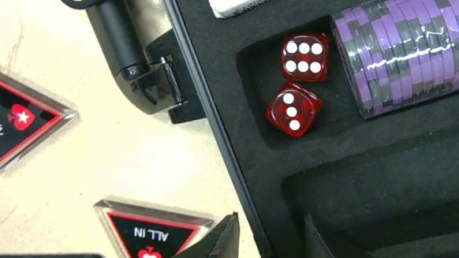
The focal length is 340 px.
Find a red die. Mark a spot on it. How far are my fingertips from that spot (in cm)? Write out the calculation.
Where the fingertips would meet: pixel (271, 218), depth ~ 14.6 cm
Red die: pixel (294, 106), depth ~ 12.9 cm
Forward = object depth - fingertip depth = 12.9 - 14.6 = -1.7 cm
Right of the fingertips ~ 0.9 cm
Down from the fingertips ~ -4.6 cm
Total distance = sqrt(forward**2 + right**2 + down**2) = sqrt((-1.7)**2 + 0.9**2 + (-4.6)**2) = 5.0 cm
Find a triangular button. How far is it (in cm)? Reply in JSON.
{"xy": [18, 116], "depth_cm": 19.6}
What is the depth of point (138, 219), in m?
0.199
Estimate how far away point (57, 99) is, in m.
0.199
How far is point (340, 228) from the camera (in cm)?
15.3
